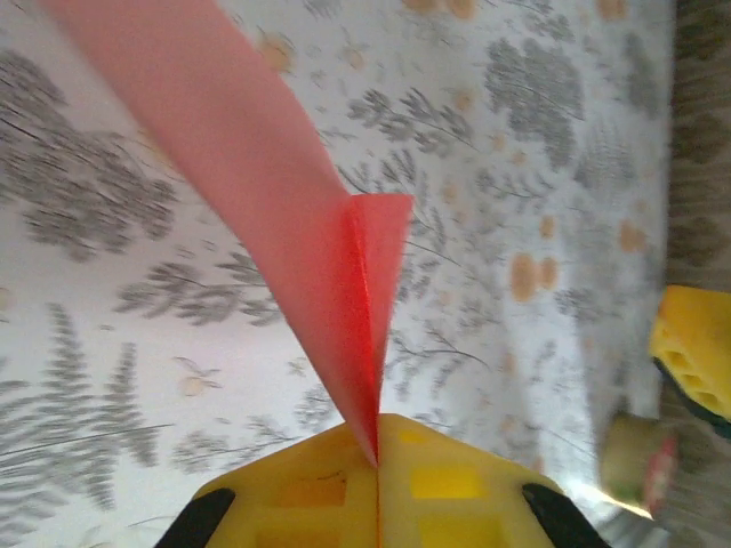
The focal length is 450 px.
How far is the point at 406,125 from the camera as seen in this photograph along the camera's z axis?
25.9 cm

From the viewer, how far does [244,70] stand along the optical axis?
19.3 cm

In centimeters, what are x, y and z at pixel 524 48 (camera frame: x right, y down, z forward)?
(12.0, -17.5, 34.1)

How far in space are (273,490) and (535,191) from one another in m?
0.340

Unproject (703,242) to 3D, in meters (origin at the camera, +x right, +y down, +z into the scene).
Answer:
(0.446, -0.043, 0.589)

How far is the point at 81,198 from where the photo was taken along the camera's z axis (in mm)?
155

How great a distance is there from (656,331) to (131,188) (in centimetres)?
22.3

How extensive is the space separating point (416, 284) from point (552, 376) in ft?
0.630

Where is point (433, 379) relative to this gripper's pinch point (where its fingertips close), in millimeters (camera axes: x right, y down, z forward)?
(39, 32, 188)

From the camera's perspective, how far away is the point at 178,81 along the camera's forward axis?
0.176m

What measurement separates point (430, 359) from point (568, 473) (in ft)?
0.782

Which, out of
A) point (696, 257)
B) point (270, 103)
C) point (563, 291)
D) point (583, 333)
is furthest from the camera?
point (696, 257)

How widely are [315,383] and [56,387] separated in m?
0.108

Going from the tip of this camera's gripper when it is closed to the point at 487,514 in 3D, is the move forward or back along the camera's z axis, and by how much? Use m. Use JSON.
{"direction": "back", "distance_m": 0.036}

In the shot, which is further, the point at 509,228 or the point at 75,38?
the point at 509,228

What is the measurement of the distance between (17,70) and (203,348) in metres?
0.115

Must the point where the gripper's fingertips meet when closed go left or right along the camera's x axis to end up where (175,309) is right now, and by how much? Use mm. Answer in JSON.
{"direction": "left", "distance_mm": 79}

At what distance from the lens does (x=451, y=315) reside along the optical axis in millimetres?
291

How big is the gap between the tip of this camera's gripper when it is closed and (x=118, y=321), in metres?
0.119

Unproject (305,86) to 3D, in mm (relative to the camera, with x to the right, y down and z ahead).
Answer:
(-31, -91, 213)

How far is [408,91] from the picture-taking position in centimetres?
25.9

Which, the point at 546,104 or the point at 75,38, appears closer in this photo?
the point at 75,38

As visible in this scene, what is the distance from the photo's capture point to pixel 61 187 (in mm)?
151

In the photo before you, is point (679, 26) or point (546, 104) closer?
point (546, 104)

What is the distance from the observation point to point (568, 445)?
40.9 cm

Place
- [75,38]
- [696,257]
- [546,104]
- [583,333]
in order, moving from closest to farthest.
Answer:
[75,38], [546,104], [583,333], [696,257]

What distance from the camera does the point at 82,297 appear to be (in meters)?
0.156
